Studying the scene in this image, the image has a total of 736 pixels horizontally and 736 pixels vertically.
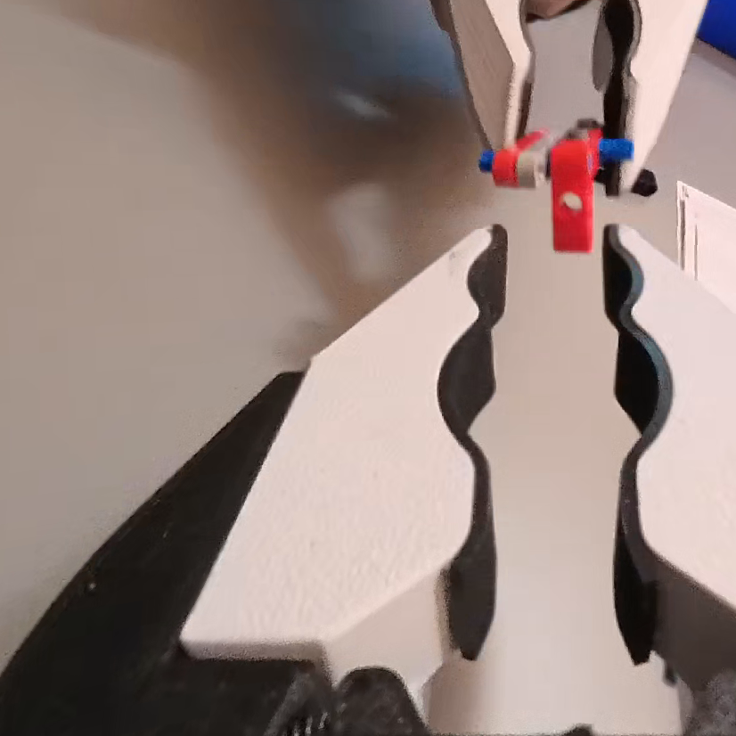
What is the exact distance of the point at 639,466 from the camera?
77 mm

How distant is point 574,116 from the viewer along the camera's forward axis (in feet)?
0.925

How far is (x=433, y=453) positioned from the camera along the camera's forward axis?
8.4 cm

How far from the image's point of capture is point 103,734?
67 millimetres

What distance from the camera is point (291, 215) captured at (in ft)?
0.716

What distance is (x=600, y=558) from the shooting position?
18.9cm

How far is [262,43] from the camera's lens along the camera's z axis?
25.0 centimetres

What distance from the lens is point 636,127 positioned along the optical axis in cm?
15.3
